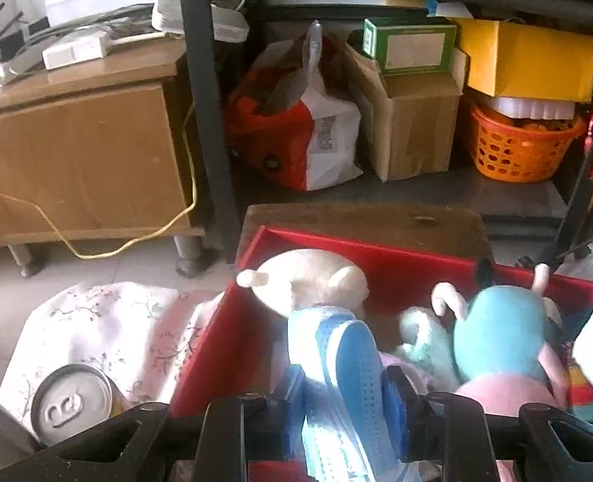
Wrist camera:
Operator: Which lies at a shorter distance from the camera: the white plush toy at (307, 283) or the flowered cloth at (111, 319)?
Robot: the white plush toy
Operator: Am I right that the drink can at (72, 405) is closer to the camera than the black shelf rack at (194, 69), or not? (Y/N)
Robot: Y
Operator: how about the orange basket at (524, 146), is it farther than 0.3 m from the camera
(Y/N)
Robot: Y
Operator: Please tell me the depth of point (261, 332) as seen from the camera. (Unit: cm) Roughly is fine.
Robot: 34 cm
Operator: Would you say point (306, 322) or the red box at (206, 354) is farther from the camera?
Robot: the red box at (206, 354)
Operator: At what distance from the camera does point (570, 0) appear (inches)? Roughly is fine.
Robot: 16 in
